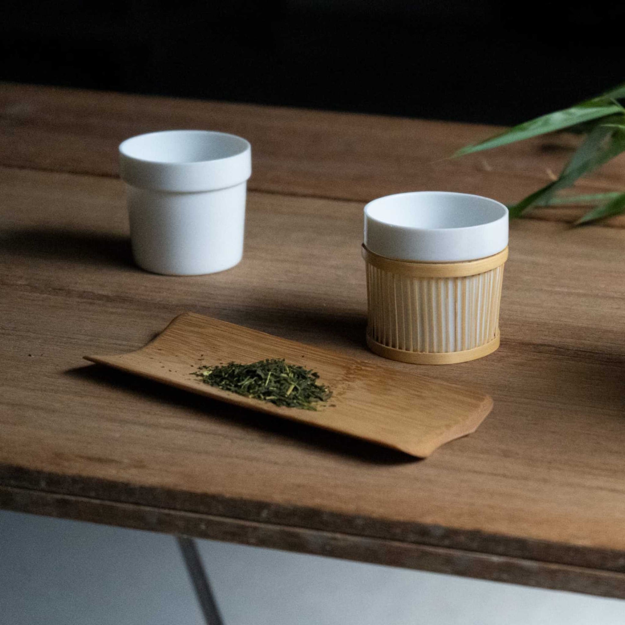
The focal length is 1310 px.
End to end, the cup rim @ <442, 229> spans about 0.076 metres.
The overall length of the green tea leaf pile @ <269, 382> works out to 0.068 metres.
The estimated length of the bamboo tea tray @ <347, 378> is 0.200 metres.
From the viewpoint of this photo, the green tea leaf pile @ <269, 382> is 0.652 metres away.
